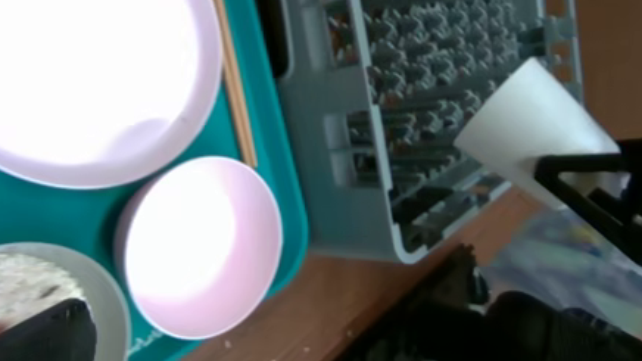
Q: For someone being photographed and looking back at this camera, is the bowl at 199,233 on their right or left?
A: right
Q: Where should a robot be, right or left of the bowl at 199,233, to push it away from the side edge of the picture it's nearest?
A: left
